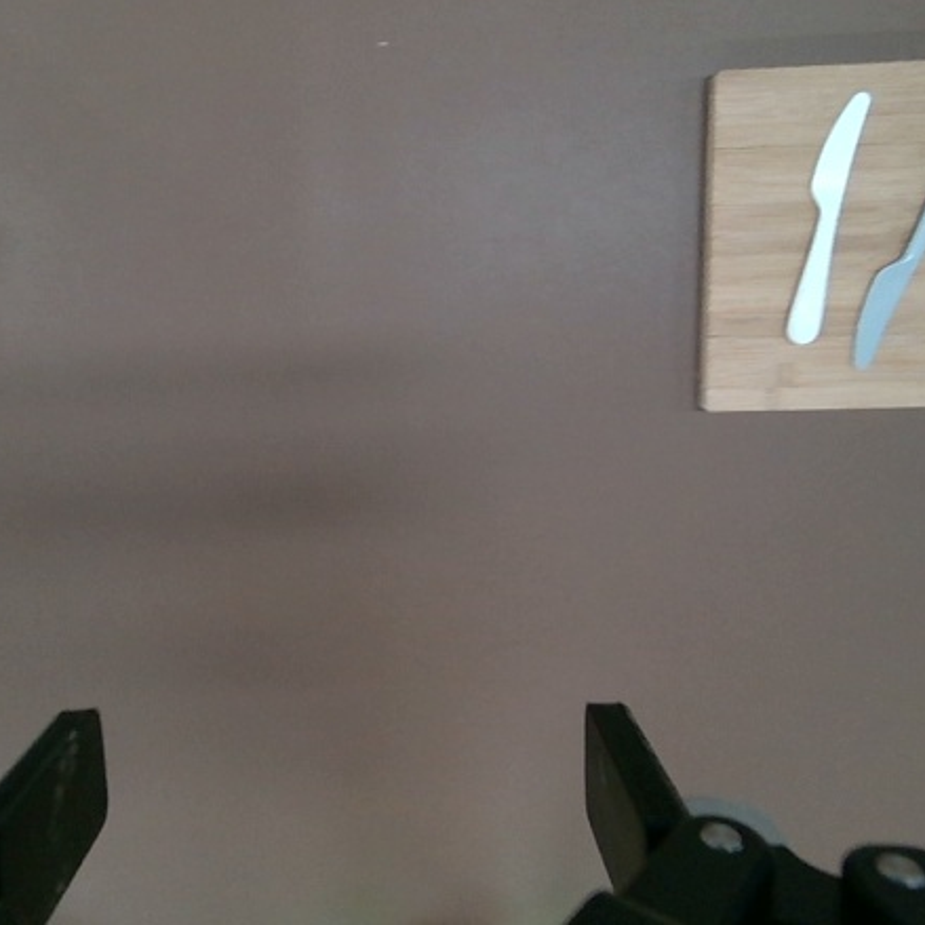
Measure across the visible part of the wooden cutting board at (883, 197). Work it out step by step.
True size ≈ 23.6 cm
Edges: (883, 64), (883, 405)
Size in the image = 405 − 64 = 341 px
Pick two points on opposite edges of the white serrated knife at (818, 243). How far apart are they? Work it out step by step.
True size ≈ 16.6 cm
Edges: (797, 341), (850, 101)
Size in the image = √((850 − 797)² + (341 − 101)²) = 246 px
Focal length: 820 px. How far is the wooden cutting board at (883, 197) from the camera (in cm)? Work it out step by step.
Depth = focal length × true size ÷ size in the image = 820 × 23.6 ÷ 341 = 56.8 cm
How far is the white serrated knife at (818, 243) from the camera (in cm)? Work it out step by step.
Depth = focal length × true size ÷ size in the image = 820 × 16.6 ÷ 246 = 55.3 cm
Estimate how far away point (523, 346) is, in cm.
60.9
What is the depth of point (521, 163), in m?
0.58
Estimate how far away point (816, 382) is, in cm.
59.1
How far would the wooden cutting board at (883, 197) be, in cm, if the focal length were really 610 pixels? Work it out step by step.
Depth = focal length × true size ÷ size in the image = 610 × 23.6 ÷ 341 = 42.2 cm
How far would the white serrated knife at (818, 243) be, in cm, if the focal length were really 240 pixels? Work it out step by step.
Depth = focal length × true size ÷ size in the image = 240 × 16.6 ÷ 246 = 16.2 cm
